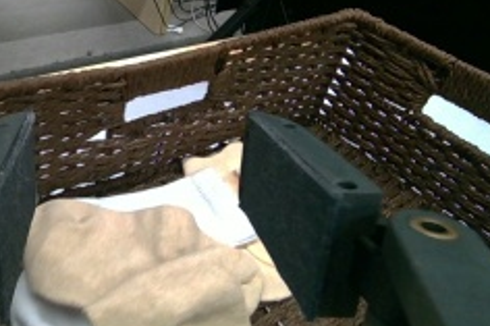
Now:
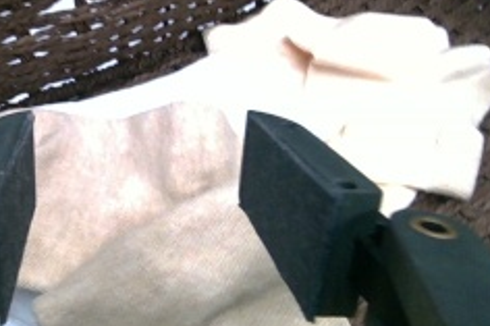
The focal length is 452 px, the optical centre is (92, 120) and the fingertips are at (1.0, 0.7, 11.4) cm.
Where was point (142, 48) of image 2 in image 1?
[141, 167]
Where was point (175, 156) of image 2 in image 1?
[163, 237]
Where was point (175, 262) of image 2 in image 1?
[162, 291]
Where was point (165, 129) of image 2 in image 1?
[156, 221]
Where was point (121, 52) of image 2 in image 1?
[127, 168]
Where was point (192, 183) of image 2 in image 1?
[172, 253]
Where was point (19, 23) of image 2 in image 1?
[72, 145]
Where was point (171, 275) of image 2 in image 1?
[160, 298]
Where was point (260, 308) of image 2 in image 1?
out of view
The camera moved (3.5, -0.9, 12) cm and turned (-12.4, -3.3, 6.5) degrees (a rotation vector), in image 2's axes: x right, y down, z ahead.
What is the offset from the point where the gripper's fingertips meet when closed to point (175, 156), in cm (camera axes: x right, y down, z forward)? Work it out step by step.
Match in image 1: (163, 237)
Lens distortion: small, but the point shifts too little to triangulate reliably
Depth by eye ~ 16.5 cm
Right of the camera = (x - centre x) * depth / focal length = (175 - 92) * 16.5 / 452 = 3.0 cm
Down from the camera = (y - centre y) * depth / focal length = (156 - 120) * 16.5 / 452 = 1.3 cm
Offset = (right, down, depth) - fingertips = (3.0, 1.3, 16.5) - (1.0, 0.7, 11.4) = (2.0, 0.6, 5.1) cm
Between the fingers? no
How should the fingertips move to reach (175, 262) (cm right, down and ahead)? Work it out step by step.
Match in image 1: (162, 291)
Lens distortion: small
Corrected for the turn = (162, 291) rotated by (12.4, 3.3, -6.5) degrees = (197, 178)
Disparity in y = 178 - 262 = -84 px
Pixels from centre = 178 - 120 = 58 px
Depth = (focal length * move down - pixels from centre * move ahead) / disparity = (452 * (-0.9) - 58 * 12) / (-84) = (-406.8 - 696) / (-84) = -1102.8 / (-84) = 13.1 cm
Right of the camera = (x - centre x) * depth / focal length = (175 - 92) * 13.1 / 452 = 2.4 cm
Down from the camera = (y - centre y) * depth / focal length = (262 - 120) * 13.1 / 452 = 4.1 cm
Offset = (right, down, depth) - fingertips = (2.4, 4.1, 13.1) - (1.0, 0.7, 11.4) = (1.4, 3.4, 1.7) cm
Between the fingers? no
